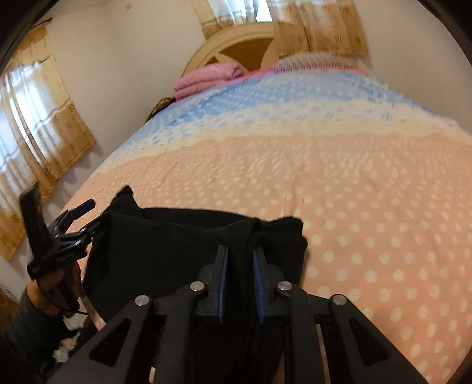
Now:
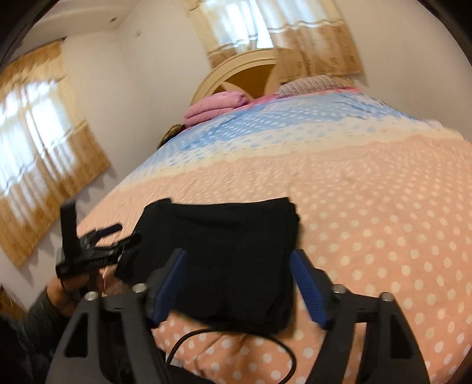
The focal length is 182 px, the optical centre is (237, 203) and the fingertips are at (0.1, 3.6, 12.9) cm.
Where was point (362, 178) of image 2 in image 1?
[388, 183]
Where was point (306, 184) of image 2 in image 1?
[316, 182]
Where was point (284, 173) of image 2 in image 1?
[285, 162]
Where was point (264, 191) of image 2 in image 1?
[259, 188]
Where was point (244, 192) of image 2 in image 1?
[233, 187]
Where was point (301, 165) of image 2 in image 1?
[307, 153]
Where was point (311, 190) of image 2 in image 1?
[324, 194]
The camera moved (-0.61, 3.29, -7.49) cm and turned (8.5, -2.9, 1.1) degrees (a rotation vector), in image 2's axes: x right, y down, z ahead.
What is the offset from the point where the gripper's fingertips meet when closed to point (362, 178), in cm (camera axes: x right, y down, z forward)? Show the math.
Same point in image 1: (388, 183)
Lens distortion: too large to triangulate
Depth by eye ~ 21.6 cm
Right of the camera ~ 18.2 cm
Down from the camera ~ -3.6 cm
From the fingertips = (right, down, depth) - fingertips = (18.2, -3.6, 21.6) - (0.1, 3.6, 12.9) = (18.1, -7.2, 8.7) cm
Would closing now pinch that exact spot? no
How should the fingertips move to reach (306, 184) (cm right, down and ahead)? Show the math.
Same point in image 1: (316, 182)
Lens distortion: small
Corrected for the turn = (316, 182) rotated by (-8.5, 2.9, -1.1) degrees = (326, 207)
Parallax in y = 207 - 184 = 23 px
Pixels from centre = 207 - 203 = 4 px
Depth = (focal length * move down - pixels from centre * move ahead) / parallax = (182 * 3.29 - 4 * (-7.49)) / 23 = (598.78 - (-29.96)) / 23 = 628.74 / 23 = 27.3 cm
Right of the camera ~ 11.0 cm
Down from the camera ~ -3.1 cm
From the fingertips = (right, down, depth) - fingertips = (11.0, -3.1, 27.3) - (0.1, 3.6, 12.9) = (10.9, -6.7, 14.4) cm
Would closing now pinch that exact spot? no
